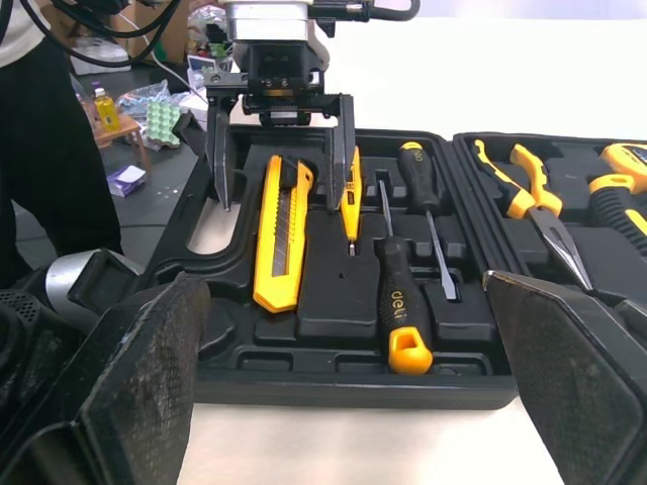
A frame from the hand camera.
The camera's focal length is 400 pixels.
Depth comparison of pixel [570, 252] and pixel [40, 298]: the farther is pixel [40, 298].
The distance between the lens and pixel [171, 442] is 3 in.
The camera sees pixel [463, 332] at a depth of 8 in.
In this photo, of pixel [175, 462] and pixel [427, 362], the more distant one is pixel [427, 362].
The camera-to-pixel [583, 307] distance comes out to 3 in.
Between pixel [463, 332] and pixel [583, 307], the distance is 5 in.
